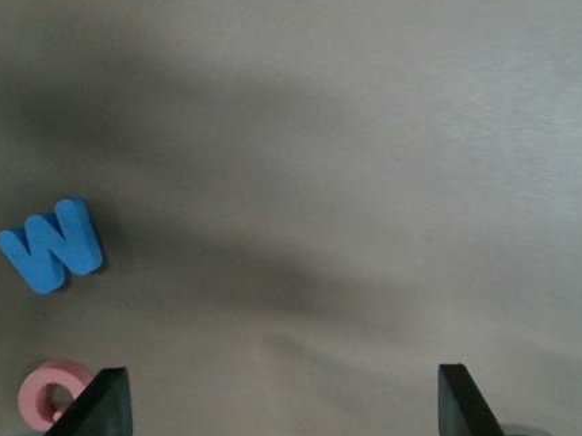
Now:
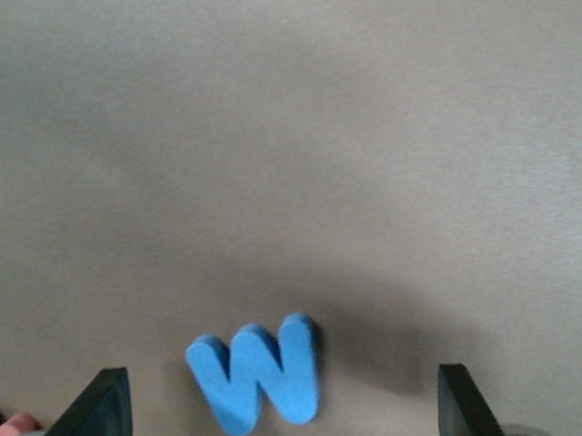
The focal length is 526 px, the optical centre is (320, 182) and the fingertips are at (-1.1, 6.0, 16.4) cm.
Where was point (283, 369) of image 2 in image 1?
[64, 236]
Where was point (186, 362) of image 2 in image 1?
out of view
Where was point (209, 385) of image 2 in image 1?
[17, 260]
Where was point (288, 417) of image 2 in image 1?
[76, 270]
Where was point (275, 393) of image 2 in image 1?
[63, 255]
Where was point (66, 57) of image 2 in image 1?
out of view
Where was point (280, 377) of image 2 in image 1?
[64, 242]
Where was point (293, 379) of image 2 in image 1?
[73, 243]
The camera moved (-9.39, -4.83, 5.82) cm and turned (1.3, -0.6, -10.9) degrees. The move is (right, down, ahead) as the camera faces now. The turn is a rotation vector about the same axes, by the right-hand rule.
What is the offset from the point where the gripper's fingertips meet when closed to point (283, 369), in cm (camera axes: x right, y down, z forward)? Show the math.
Match in image 1: (64, 236)
Lens distortion: small
Without the rotation = (64, 236) rotated by (-1.3, 0.6, 10.9) degrees = (64, 199)
Parallax in x = 64 - 283 = -219 px
Pixels from centre = 64 - 320 = -256 px
Depth = (focal length * move right - pixels from centre * move ahead) / parallax = (526 * (-9.39) - (-256) * 5.82) / (-219) = (-4939.14 - (-1489.92)) / (-219) = -3449.22 / (-219) = 15.7 cm
Right of the camera = (x - centre x) * depth / focal length = (283 - 320) * 15.7 / 526 = -1.1 cm
Down from the camera = (y - centre y) * depth / focal length = (369 - 182) * 15.7 / 526 = 5.6 cm
Offset = (right, down, depth) - fingertips = (-1.1, 5.6, 15.7) - (-1.1, 6.0, 16.4) = (0.0, -0.4, -0.7) cm
Would closing now pinch that exact spot? yes
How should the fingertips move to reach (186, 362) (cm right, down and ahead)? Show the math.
Match in image 1: out of view, so can't triangulate
Estimated depth ~ 16.5 cm
Right of the camera = (x - centre x) * depth / focal length = (186 - 320) * 16.5 / 526 = -4.2 cm
Down from the camera = (y - centre y) * depth / focal length = (362 - 182) * 16.5 / 526 = 5.6 cm
Offset = (right, down, depth) - fingertips = (-4.2, 5.6, 16.5) - (-1.1, 6.0, 16.4) = (-3.1, -0.4, 0.1) cm
Would closing now pinch that exact spot? maybe
